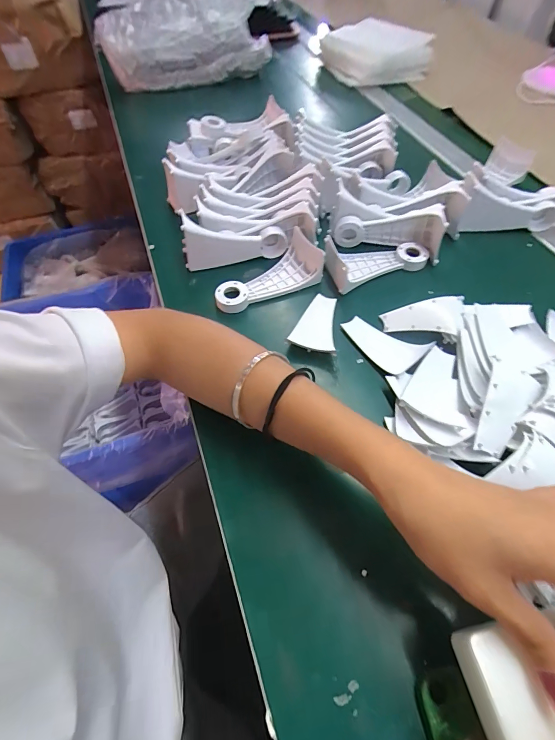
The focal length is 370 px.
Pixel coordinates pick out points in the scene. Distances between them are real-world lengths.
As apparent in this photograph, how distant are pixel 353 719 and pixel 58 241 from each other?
1.548 metres

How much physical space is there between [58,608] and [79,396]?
0.142 metres

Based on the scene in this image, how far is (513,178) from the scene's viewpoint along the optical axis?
0.497 meters

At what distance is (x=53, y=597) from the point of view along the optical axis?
0.244 metres

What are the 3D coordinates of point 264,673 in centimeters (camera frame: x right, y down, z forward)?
(-0.8, 18.5, 22.3)

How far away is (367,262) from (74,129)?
1.497 metres

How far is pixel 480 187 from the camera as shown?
0.413 meters

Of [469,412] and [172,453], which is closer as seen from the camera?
[469,412]

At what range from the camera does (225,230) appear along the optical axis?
1.308 feet

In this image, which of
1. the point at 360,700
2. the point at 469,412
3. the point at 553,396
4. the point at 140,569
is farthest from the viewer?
the point at 140,569

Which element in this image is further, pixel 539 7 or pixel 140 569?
pixel 539 7

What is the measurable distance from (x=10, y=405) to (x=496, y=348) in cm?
37.7

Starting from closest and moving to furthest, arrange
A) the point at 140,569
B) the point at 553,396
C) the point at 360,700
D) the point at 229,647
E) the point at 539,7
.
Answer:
the point at 360,700 < the point at 553,396 < the point at 140,569 < the point at 229,647 < the point at 539,7

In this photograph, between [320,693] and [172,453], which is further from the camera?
[172,453]

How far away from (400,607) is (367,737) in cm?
6.9

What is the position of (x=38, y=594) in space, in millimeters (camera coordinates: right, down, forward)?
(-154, 144, 236)

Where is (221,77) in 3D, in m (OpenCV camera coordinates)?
(-0.105, -0.543, 0.682)

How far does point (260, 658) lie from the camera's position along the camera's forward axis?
0.744 ft

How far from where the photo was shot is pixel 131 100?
739 mm

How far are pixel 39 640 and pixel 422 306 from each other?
15.61 inches

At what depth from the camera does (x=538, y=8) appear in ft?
3.320

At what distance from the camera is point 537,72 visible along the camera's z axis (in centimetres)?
64.4

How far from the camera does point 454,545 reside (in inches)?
7.15
